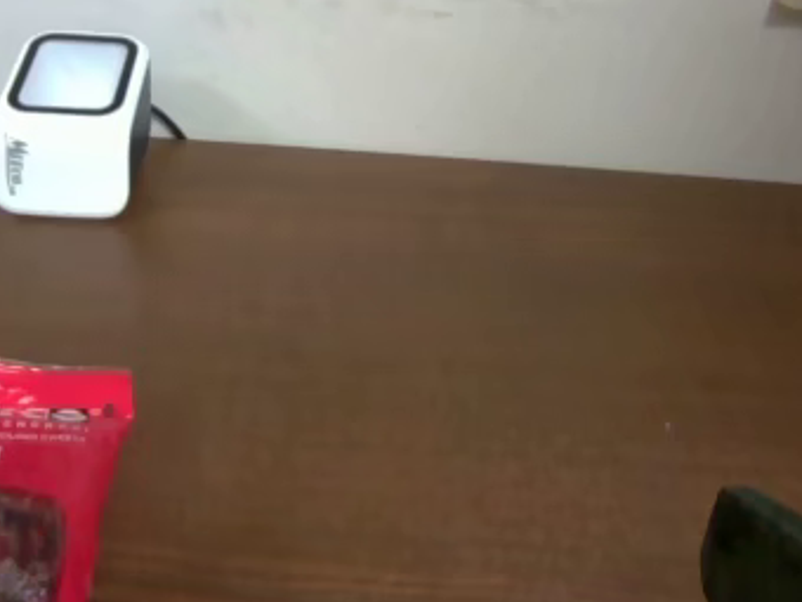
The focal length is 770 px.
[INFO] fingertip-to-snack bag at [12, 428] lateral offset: 11cm to the left.
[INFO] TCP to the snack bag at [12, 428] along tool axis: 14cm.
